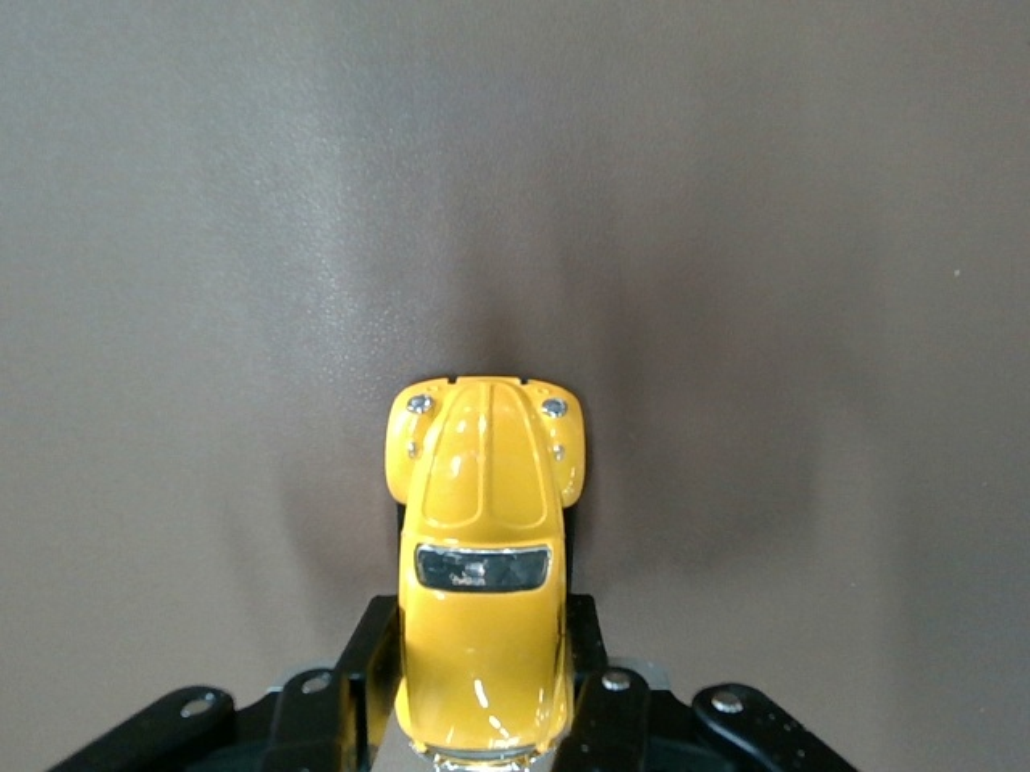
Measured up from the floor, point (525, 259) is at 0 millimetres.
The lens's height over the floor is 147 millimetres.
